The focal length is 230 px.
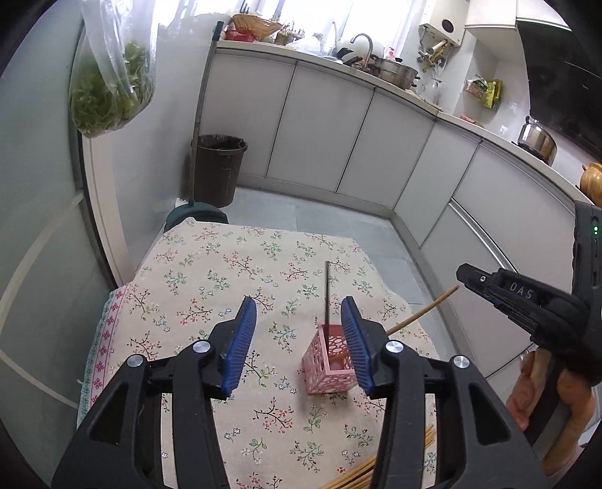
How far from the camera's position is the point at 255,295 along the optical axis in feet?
1.325

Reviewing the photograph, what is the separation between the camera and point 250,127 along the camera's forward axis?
40.26 inches

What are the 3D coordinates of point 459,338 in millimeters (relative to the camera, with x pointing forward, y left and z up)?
(732, -649, -379)

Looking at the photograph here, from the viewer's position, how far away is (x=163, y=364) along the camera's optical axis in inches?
2.72

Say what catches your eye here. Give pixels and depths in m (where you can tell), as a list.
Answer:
- floral tablecloth [211,278]: 0.407 m
- wooden chopstick [421,312]
- broom handle [199,112]: 0.594 m
- dark trash bin [218,169]: 0.895 m
- thin black chopstick [327,296]
- pink perforated holder [328,364]

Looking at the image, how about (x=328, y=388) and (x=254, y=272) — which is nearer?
(x=328, y=388)

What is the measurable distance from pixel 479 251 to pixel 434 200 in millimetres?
399

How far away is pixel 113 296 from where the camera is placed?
315mm

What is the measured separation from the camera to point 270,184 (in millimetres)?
1245

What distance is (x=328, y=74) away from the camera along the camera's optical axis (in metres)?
0.868

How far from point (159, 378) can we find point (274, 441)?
27.0 cm

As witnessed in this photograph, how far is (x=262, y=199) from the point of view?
1.206 m

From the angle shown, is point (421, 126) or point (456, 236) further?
point (421, 126)

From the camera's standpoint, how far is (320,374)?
26.2 cm

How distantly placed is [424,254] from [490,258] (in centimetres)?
41.0

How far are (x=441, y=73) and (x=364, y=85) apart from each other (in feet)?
3.327

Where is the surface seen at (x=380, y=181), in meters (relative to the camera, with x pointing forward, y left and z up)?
(1.269, -0.463, 0.377)

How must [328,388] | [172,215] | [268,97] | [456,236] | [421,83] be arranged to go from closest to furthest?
[328,388], [172,215], [456,236], [268,97], [421,83]
